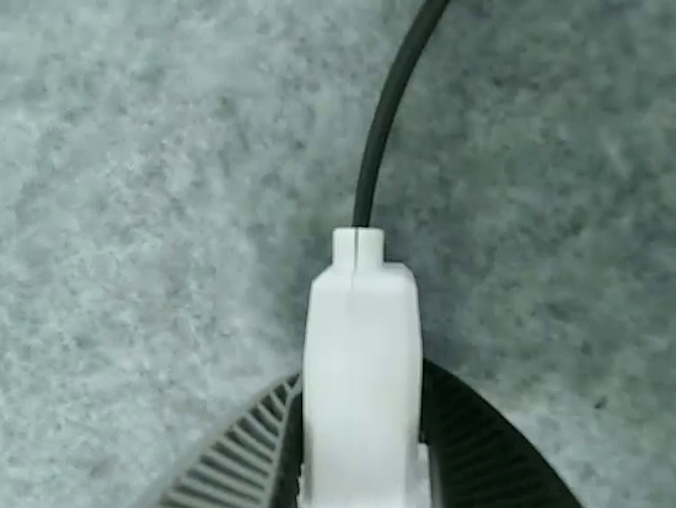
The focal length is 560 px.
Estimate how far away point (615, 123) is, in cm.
10.4
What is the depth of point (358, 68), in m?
0.11
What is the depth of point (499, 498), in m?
0.08
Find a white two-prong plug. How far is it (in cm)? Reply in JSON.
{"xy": [363, 394], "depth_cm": 10.0}
